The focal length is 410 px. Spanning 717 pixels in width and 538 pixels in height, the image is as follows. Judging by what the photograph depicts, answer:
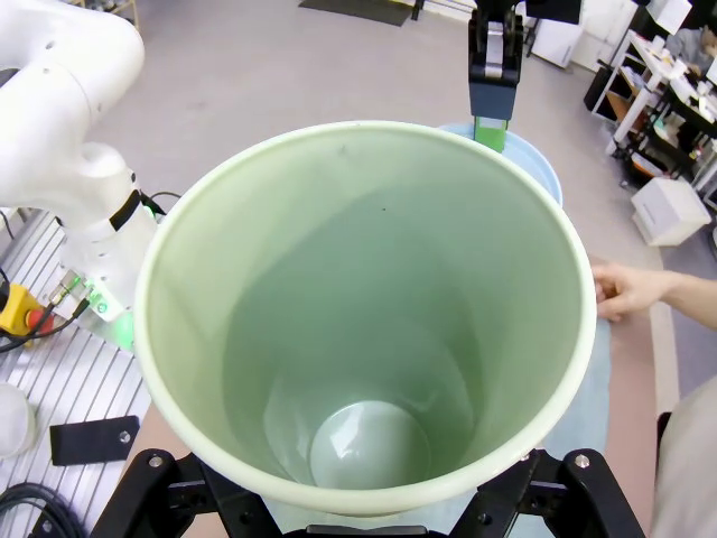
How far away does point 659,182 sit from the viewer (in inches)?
67.12

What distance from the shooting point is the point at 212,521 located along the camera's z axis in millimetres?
308

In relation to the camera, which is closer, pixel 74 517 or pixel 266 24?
pixel 74 517

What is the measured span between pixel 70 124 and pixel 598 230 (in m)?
2.17

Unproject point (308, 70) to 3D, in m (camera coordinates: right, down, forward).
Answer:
(-0.337, -1.264, 2.237)

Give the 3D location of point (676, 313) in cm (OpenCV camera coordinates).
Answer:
(159.1, 17.7, 164.3)

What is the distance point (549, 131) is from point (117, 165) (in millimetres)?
2488

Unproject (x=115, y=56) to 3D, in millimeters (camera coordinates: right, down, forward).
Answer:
(-256, -229, 320)

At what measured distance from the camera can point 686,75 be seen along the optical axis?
70.62 inches

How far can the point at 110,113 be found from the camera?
1868 millimetres

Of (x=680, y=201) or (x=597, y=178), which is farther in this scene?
(x=597, y=178)

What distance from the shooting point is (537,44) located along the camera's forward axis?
284.2cm

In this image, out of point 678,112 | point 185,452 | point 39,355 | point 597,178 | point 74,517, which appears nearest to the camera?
point 185,452

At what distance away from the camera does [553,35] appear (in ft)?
8.89

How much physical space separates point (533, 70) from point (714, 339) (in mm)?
2351

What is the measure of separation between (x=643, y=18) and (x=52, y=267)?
395.0cm

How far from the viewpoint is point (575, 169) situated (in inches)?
82.37

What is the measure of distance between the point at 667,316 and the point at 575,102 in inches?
70.07

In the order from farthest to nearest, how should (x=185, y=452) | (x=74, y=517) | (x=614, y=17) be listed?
(x=614, y=17) > (x=74, y=517) > (x=185, y=452)

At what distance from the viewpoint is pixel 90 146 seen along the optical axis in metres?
0.38

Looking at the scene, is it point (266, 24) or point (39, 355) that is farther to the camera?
point (266, 24)

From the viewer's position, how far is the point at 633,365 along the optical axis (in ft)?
1.47

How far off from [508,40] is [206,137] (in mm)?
1934
